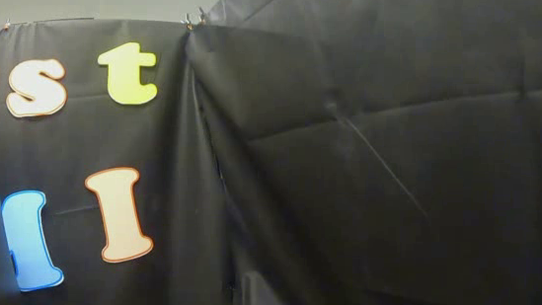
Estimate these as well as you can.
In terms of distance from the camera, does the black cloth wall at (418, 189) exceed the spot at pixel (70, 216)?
No.
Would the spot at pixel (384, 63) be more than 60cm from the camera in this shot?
No.
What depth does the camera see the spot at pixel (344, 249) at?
35.0cm.
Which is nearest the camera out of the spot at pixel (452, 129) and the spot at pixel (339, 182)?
The spot at pixel (452, 129).
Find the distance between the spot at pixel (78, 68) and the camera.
51.0cm.
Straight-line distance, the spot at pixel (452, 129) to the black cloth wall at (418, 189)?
7.0cm.
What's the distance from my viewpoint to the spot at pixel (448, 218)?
23.9cm.
